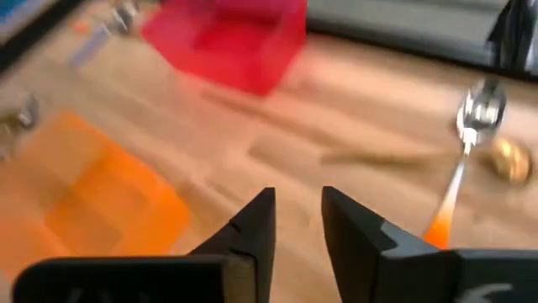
From which side should air be blown at the gold spoon near (504,160) to move it toward the photo's middle, right or left?
A. left B. right
Answer: B.
If the gripper's shell got scuffed by the orange-handled spoon near (464,160), which side, right or left in the camera's view, would the scuff most likely be on?
A. left B. right
Answer: B.
Say someone nudges the orange-handled spoon near (464,160) straight toward the middle of the picture. Would it slide left or right?
A. left B. right
Answer: A.
Suppose a fan blew on the gold spoon near (504,160) from the side that faces the centre of the picture. Which way would it get pushed, right or left?
A. right B. left
Answer: A.
